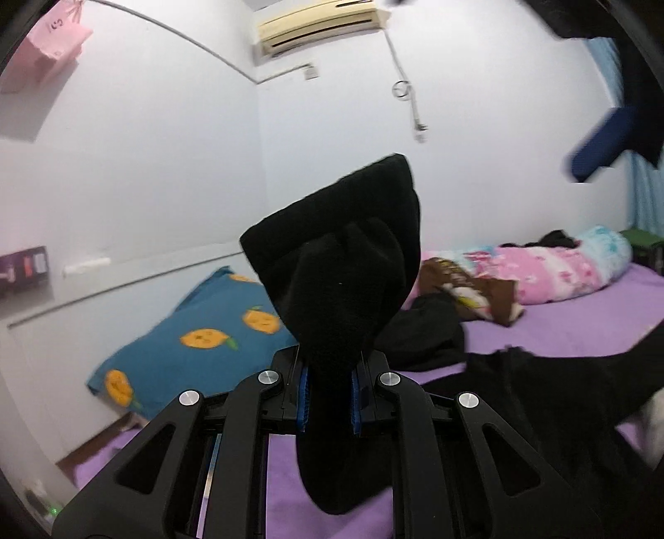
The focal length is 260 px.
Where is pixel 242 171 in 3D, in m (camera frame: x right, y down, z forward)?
(-0.454, -0.523, 1.230)

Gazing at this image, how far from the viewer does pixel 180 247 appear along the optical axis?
2.606 ft

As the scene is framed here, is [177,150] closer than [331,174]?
Yes

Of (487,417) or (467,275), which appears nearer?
(487,417)

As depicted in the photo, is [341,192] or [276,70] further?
[276,70]

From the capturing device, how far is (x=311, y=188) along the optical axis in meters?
1.419

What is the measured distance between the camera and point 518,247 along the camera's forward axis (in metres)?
1.064

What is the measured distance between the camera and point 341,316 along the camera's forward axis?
0.289ft

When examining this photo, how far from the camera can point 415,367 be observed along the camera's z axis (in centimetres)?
59.0

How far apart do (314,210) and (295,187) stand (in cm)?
144.7

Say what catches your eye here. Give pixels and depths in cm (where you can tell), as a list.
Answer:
- black sleeve (340, 265): 8.6 cm
- air conditioner (319, 20)
- brown printed cloth (477, 290): 82.6 cm

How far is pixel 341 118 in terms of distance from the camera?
4.224 feet

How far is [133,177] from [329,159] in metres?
1.048

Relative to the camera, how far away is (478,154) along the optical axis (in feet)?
3.640

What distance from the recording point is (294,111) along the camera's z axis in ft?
4.445

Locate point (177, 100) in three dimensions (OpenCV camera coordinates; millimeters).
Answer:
(-627, -708, 741)

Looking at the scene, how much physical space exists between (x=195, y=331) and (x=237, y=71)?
1.553m

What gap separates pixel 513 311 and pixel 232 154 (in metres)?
1.429
